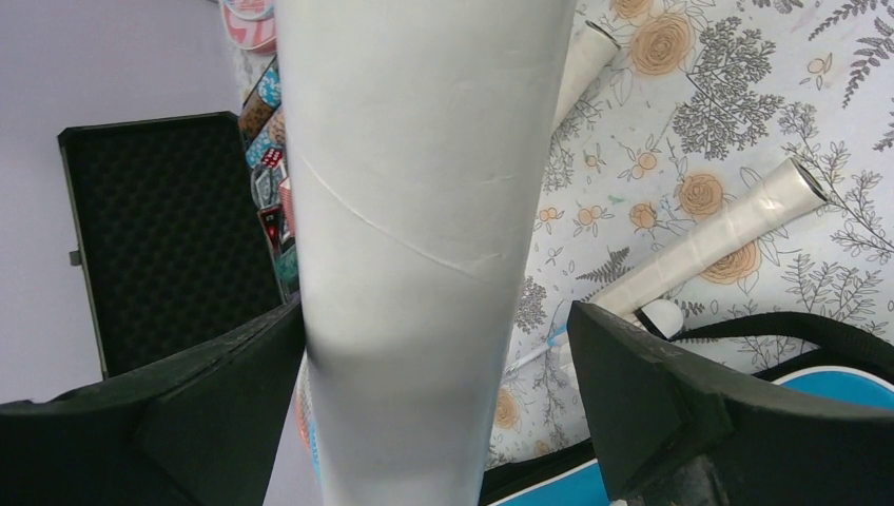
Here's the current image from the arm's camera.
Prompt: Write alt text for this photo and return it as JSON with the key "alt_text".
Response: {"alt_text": "A wrist-camera view of a large white cylinder between two dark gripper fingers, above a cloth printed with orange flowers and grey leaves."}

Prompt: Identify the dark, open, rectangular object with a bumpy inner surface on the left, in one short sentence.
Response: It looks like an open case or lid lined with dark bumpy foam.

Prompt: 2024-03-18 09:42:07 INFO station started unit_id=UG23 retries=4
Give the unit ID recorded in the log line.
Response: UG23

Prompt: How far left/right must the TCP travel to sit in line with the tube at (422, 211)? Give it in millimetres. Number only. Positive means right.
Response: -4

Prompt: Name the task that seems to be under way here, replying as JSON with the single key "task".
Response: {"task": "picking up or holding a white roll with a gripper"}

